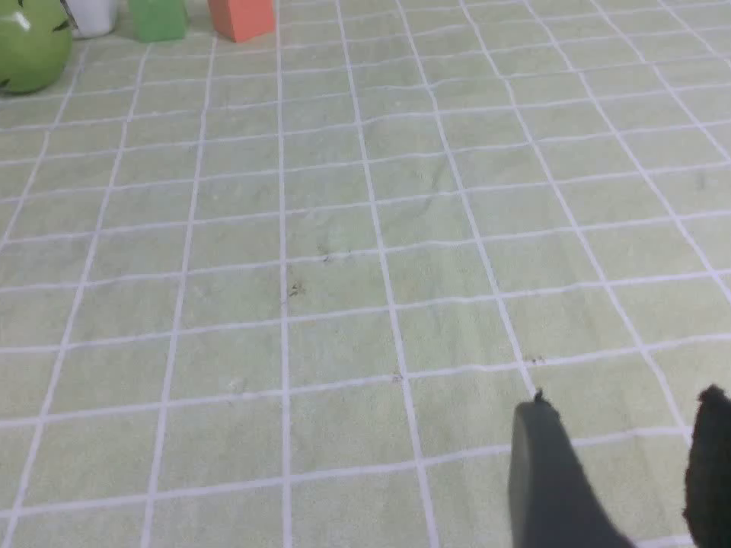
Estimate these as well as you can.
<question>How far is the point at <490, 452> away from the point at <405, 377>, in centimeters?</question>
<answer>4.5 centimeters.</answer>
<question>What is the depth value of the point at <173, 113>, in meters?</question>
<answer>0.442 meters.</answer>
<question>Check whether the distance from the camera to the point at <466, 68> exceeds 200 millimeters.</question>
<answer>Yes.</answer>
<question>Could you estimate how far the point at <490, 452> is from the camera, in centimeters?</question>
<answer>24.8 centimeters.</answer>
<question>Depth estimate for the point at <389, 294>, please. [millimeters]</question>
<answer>310 millimeters.</answer>
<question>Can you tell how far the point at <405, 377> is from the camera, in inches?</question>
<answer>10.8 inches.</answer>
